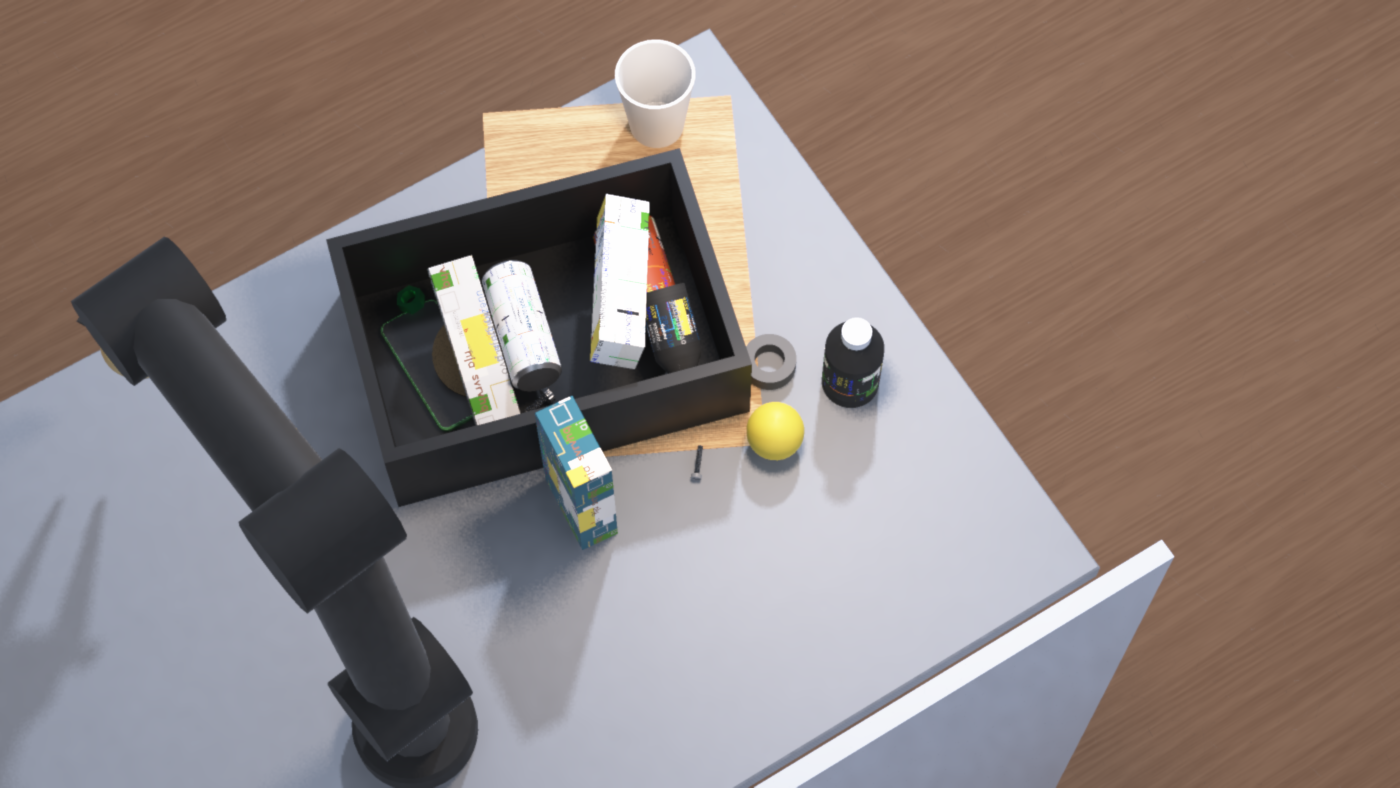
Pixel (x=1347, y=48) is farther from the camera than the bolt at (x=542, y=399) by 1.26 meters.
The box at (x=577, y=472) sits 2.33 meters from the camera.
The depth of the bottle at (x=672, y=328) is 2.47 meters.
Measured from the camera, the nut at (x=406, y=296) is 2.59 meters away.
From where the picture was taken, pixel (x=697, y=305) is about 2.59 meters away.
